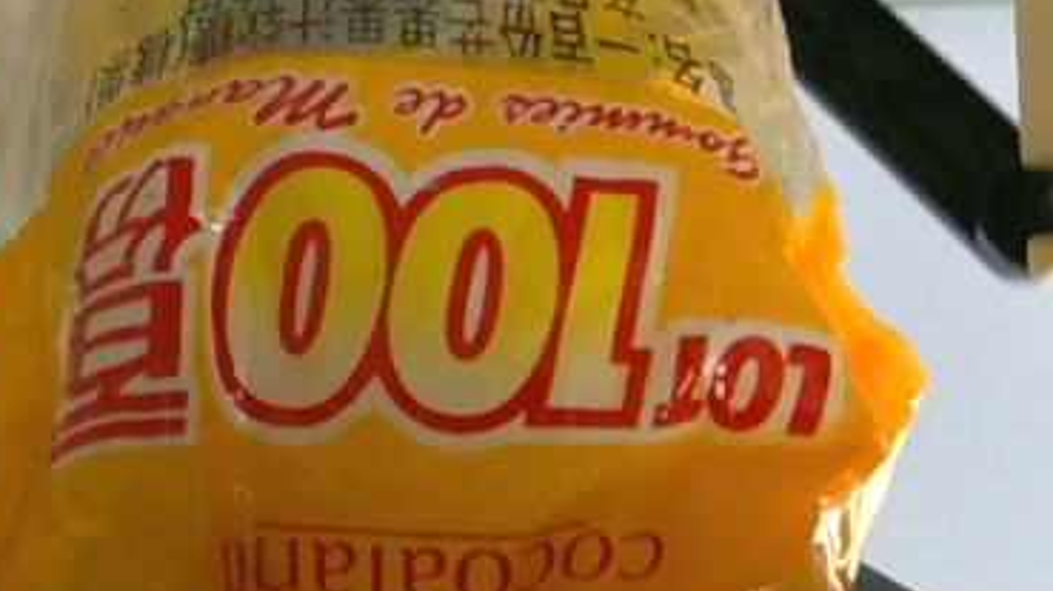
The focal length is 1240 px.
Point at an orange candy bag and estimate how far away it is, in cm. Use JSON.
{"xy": [406, 441], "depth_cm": 7.2}
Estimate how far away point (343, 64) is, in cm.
8.0
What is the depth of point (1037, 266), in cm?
25.2
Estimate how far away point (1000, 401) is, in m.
0.818
